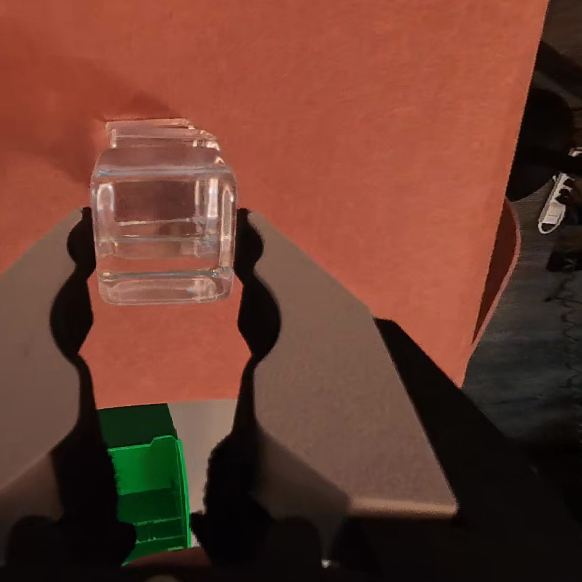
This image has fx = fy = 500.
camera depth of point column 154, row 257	12.6 cm
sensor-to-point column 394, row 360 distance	9.1 cm
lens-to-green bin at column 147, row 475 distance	70.9 cm
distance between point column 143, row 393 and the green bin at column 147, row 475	49.3 cm
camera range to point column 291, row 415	7.8 cm
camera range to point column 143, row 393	28.2 cm
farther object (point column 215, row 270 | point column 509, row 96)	Point column 509, row 96
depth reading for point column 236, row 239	13.4 cm
